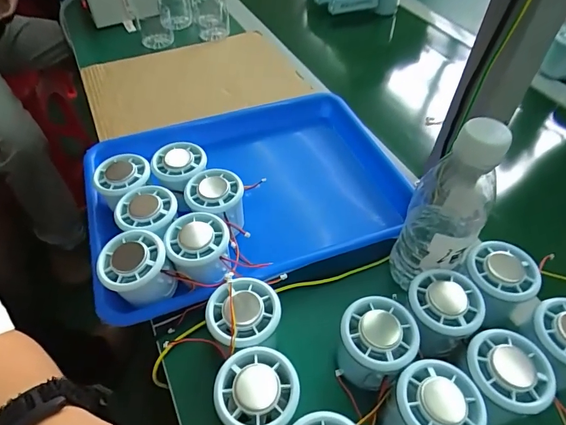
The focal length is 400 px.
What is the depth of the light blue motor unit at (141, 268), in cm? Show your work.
Edge pixels: (95, 268), (171, 268)
True size ≈ 6.7 cm
Size in the image = 171 - 95 = 76 px
Distance = focal length * true size / size in the image = 400 * 6.7 / 76 = 35.3 cm
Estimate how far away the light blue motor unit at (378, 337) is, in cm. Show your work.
Edge pixels: (377, 296), (377, 390)
True size ≈ 7.5 cm
Size in the image = 390 - 296 = 94 px
Distance = focal length * true size / size in the image = 400 * 7.5 / 94 = 31.9 cm
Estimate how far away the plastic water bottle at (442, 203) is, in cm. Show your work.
Edge pixels: (479, 117), (406, 290)
True size ≈ 15.6 cm
Size in the image = sqrt((479 - 406)^2 + (290 - 117)^2) = 188 px
Distance = focal length * true size / size in the image = 400 * 15.6 / 188 = 33.2 cm
